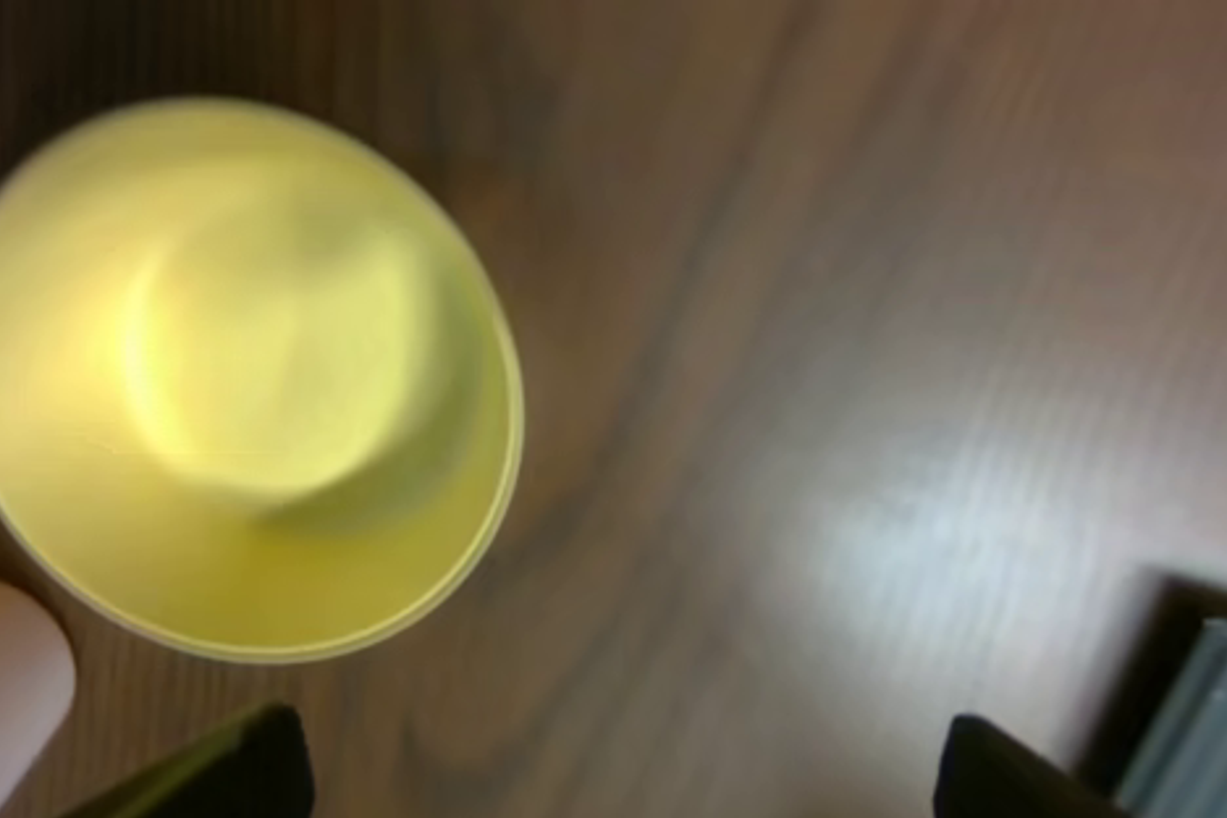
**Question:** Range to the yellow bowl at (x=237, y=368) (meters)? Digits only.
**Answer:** 0.216

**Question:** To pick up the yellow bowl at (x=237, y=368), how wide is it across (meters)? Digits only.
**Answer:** 0.122

